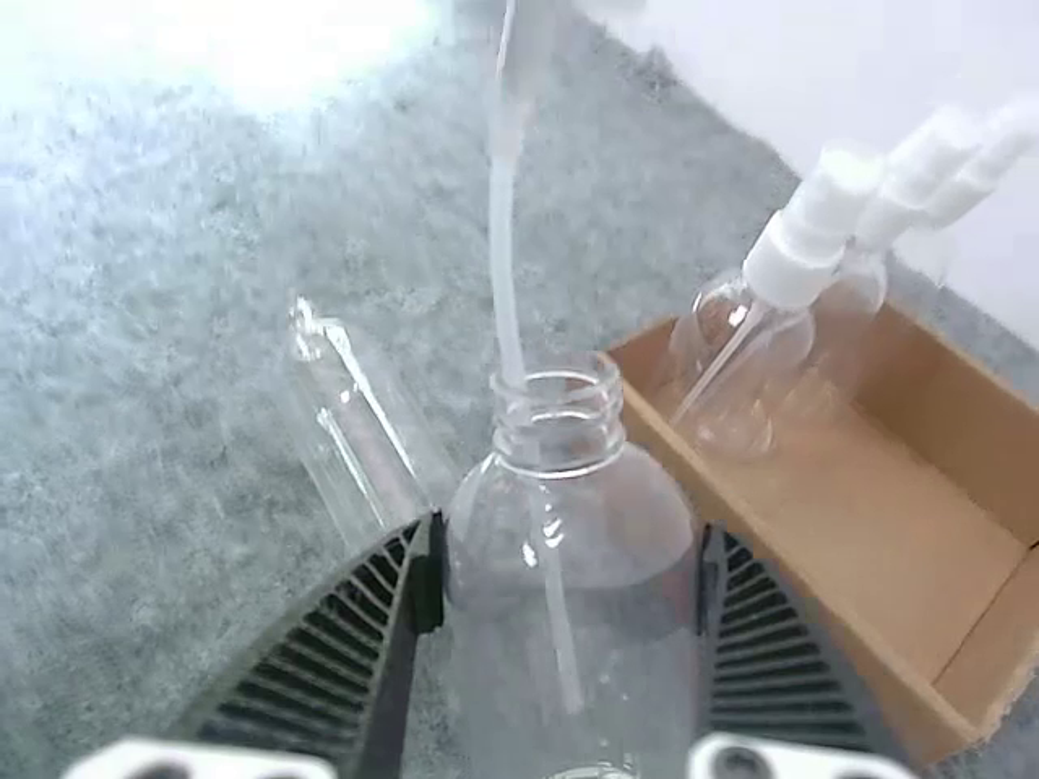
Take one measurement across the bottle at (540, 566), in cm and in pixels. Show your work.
Physical size ≈ 4.2 cm
Edge pixels: (450, 566), (695, 566)
Size in the image = 695 - 450 = 245 px
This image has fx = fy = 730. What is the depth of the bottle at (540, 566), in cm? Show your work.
Distance from the camera = focal length · physical size / size in the image = 730 · 4.2 / 245 = 12.5 cm
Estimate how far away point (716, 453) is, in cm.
32.7
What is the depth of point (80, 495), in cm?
23.8
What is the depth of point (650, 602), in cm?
12.3
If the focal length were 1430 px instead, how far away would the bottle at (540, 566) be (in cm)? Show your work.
Distance from the camera = focal length · physical size / size in the image = 1430 · 4.2 / 245 = 24.5 cm
